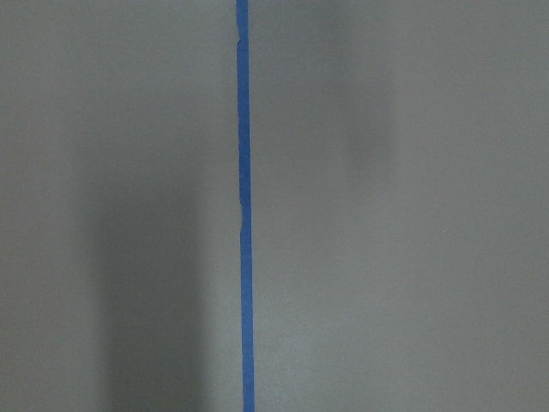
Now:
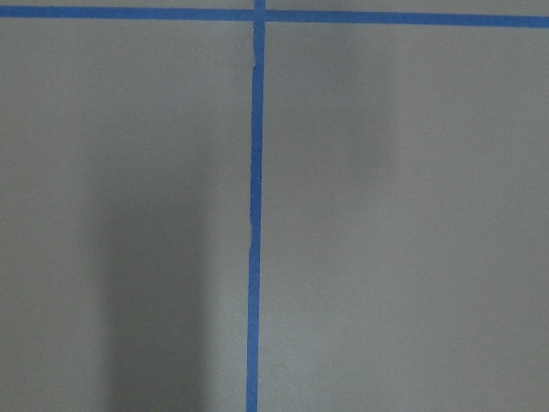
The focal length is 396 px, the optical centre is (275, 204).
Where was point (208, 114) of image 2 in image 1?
[190, 95]
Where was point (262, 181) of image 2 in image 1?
[252, 166]
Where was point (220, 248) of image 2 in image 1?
[209, 239]
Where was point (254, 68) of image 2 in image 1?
[238, 43]
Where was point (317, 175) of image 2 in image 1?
[311, 157]
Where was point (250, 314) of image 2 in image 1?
[244, 309]
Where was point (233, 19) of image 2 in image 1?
out of view
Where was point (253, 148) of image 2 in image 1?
[240, 131]
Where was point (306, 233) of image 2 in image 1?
[301, 221]
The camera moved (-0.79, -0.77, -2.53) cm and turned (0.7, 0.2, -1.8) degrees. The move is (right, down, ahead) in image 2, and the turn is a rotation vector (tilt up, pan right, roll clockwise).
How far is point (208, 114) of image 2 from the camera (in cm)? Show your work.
Match in image 1: (190, 95)
Lens distortion: small
With the camera's turn undone = (190, 95) rotated by (-0.7, -0.2, 1.8) degrees = (192, 97)
Shift in y = 97 - 114 = -17 px
Pixels from centre = 97 - 204 = -107 px
Depth = (focal length * move down - pixels from centre * move ahead) / shift = (396 * (-0.77) - (-107) * (-2.53)) / (-17) = (-304.92 - 270.71) / (-17) = -575.63 / (-17) = 33.9 cm
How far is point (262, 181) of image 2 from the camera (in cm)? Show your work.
Match in image 1: (252, 166)
Lens distortion: small
With the camera's turn undone = (252, 166) rotated by (-0.7, -0.2, 1.8) degrees = (252, 170)
Shift in y = 170 - 181 = -11 px
Pixels from centre = 170 - 204 = -34 px
Depth = (focal length * move down - pixels from centre * move ahead) / shift = (396 * (-0.77) - (-34) * (-2.53)) / (-11) = (-304.92 - 86.02) / (-11) = -390.94 / (-11) = 35.5 cm
